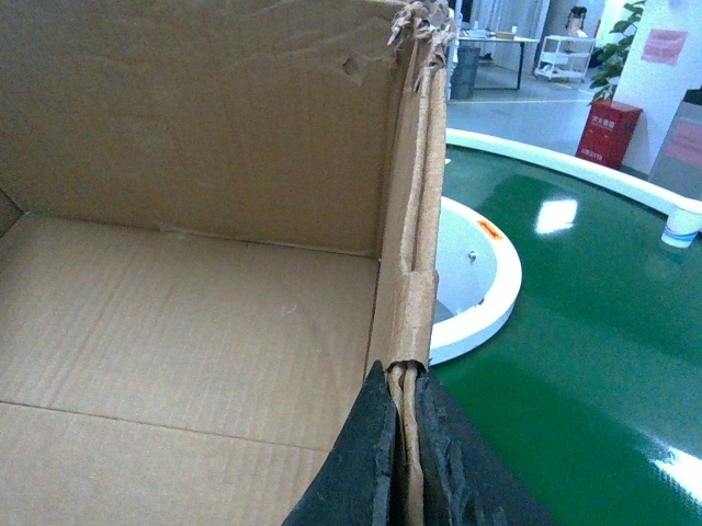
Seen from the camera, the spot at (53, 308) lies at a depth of 304 millimeters.
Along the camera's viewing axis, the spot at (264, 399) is 270 millimeters out.
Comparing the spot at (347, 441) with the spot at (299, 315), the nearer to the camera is the spot at (347, 441).
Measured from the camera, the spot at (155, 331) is 296 millimeters away.
